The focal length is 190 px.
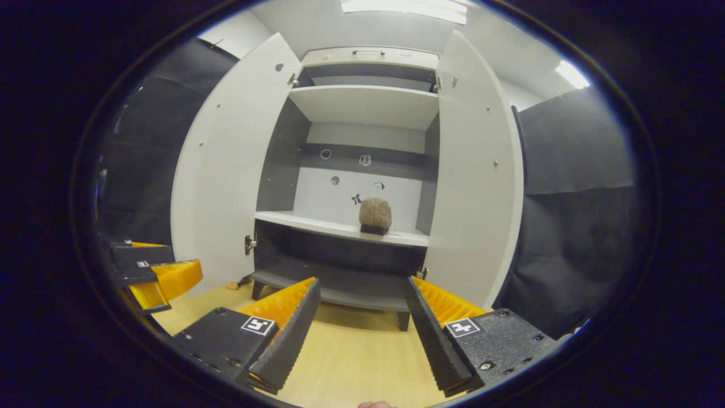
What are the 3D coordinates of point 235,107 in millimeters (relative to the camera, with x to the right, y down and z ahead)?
(-269, -241, 252)

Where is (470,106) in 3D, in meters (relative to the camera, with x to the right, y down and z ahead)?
(0.174, -0.186, 0.210)

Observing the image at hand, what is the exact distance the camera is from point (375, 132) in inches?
25.68

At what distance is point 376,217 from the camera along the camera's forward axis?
1.148 feet

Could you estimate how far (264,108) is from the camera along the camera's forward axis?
347 mm

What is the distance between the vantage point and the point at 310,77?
1.640 ft

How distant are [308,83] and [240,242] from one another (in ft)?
2.135

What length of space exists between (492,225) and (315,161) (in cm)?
65.8

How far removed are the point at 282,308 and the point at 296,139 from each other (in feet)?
2.118

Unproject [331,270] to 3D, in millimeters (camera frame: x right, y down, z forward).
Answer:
(-107, 240, 581)

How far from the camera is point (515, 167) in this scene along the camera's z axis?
0.126 m

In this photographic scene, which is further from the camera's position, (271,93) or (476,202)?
(271,93)

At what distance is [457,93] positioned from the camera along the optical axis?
248 mm

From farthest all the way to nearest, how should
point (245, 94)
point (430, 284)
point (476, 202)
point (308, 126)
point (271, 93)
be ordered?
point (308, 126) → point (271, 93) → point (245, 94) → point (476, 202) → point (430, 284)

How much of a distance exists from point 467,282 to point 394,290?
35.6cm

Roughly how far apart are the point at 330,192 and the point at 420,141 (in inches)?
16.29

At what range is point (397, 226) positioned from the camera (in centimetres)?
65.0

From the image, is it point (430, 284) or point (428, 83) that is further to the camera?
point (428, 83)

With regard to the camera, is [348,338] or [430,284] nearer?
[430,284]

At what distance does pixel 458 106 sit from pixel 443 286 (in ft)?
1.206

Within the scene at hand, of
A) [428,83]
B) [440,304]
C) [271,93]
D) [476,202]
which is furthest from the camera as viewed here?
[428,83]

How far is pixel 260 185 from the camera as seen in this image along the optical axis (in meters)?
0.439

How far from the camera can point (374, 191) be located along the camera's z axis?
2.159 ft
